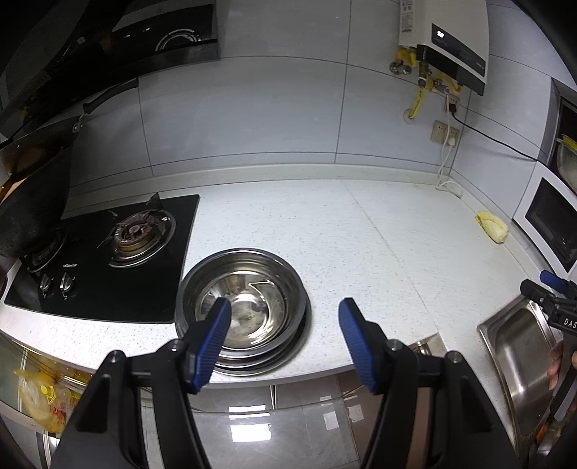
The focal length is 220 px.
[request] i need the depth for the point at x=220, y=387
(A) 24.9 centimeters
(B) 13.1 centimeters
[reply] A
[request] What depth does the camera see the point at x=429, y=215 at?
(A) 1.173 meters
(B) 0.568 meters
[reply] B
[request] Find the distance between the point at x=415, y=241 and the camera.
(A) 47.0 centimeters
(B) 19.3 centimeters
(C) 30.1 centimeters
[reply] A
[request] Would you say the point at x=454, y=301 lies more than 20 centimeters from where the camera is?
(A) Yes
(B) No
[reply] A
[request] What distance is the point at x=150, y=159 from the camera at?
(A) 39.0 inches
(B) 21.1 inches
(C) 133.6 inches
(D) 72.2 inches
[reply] B
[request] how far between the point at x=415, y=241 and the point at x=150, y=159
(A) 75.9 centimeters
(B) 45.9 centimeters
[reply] A
